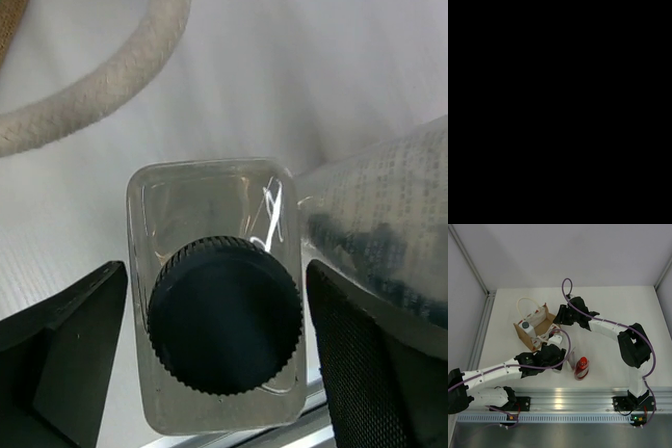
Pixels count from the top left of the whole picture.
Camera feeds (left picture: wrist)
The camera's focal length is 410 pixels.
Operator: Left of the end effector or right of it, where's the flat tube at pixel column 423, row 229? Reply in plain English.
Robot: Right, I think.
